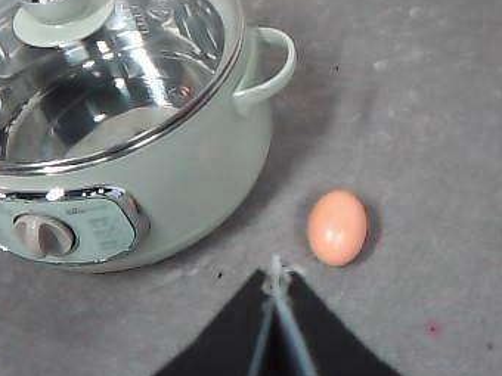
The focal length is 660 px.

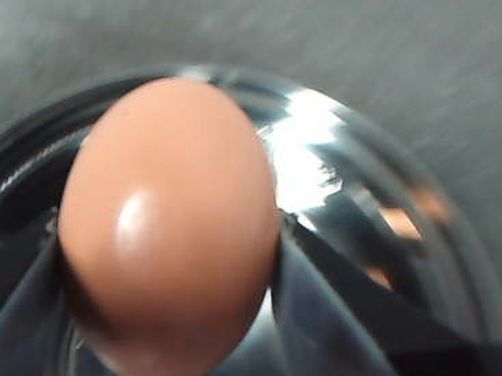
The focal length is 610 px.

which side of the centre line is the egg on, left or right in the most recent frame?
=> Left
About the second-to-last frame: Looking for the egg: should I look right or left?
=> Right
